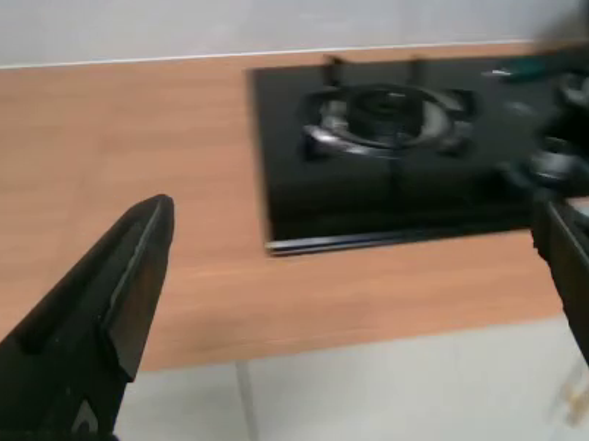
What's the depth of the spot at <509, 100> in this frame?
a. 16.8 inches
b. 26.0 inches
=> b.
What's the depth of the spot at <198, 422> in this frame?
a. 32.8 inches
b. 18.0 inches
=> b.
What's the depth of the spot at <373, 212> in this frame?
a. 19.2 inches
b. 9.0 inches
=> a.
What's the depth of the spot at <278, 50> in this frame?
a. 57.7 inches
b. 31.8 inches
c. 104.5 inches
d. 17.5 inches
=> b.
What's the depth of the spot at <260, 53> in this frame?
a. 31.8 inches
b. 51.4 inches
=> a.
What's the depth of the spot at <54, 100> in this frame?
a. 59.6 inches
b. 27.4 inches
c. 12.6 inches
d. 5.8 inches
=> b.
